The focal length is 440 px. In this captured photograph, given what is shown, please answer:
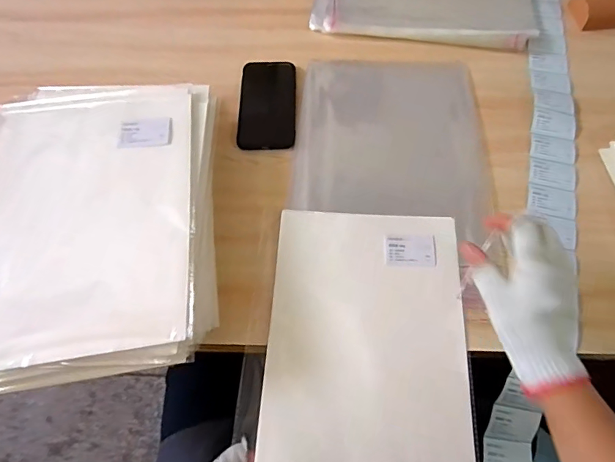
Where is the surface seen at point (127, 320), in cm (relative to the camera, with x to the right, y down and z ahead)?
(-16.5, 8.0, 43.8)

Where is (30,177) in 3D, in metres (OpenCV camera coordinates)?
(-0.303, -0.062, 0.511)

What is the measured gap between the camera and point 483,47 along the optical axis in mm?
646

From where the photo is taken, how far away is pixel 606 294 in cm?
51.3

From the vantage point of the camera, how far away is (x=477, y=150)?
1.897ft

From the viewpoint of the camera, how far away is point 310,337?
49.2cm

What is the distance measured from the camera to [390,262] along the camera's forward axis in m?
0.523

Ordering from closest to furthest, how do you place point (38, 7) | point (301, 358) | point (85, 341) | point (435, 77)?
point (85, 341)
point (301, 358)
point (435, 77)
point (38, 7)

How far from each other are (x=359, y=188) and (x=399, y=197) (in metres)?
0.055

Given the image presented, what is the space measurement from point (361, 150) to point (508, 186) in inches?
8.02

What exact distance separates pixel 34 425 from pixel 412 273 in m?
1.282

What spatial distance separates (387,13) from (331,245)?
418 mm

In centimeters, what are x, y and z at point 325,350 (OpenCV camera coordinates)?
(2.2, 12.6, 48.7)

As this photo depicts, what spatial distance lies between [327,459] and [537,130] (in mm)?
494

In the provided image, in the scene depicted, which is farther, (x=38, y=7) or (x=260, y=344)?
(x=38, y=7)

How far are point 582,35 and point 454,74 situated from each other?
0.252 metres

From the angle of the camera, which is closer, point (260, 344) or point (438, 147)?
point (260, 344)

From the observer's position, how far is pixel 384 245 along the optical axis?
1.739 ft

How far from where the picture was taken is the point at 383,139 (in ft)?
2.000

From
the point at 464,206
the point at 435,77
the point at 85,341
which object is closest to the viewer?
the point at 85,341

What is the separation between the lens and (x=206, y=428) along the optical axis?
1.865ft

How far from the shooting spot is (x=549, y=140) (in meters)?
0.580

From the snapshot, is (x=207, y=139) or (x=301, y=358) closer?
(x=301, y=358)
